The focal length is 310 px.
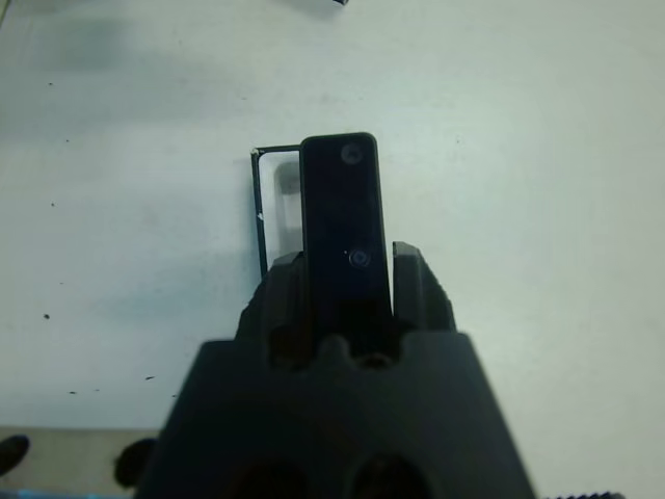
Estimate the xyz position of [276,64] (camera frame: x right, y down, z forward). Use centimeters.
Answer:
(-3.6, -11.0, 16.8)

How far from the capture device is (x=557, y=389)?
16.4 centimetres

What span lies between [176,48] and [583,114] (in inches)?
9.22

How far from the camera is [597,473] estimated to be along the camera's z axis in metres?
0.161

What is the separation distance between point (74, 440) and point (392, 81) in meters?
0.244

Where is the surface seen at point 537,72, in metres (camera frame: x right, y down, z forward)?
(0.115, -0.115, 0.180)

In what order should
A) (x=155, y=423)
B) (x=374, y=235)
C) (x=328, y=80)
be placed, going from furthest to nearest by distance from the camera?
1. (x=328, y=80)
2. (x=155, y=423)
3. (x=374, y=235)

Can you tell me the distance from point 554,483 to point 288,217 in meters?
0.195

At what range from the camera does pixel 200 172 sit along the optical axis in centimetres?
16.0

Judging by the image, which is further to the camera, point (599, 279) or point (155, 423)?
point (599, 279)

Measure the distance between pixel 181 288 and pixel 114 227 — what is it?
46 mm

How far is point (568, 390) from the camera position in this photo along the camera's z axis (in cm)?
16.4

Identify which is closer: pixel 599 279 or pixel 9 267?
pixel 9 267

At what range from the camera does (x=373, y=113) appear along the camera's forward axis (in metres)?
0.170

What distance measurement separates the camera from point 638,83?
185 millimetres

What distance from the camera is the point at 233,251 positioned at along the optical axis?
0.516 ft

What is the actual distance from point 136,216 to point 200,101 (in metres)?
0.069

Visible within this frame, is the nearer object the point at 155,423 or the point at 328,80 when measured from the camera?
the point at 155,423

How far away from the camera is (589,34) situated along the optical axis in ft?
0.607

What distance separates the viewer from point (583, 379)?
0.542 feet

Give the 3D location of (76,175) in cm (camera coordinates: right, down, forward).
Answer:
(-13.5, -4.7, 15.4)

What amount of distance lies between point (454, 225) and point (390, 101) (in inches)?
3.05

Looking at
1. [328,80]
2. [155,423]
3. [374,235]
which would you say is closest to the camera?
[374,235]
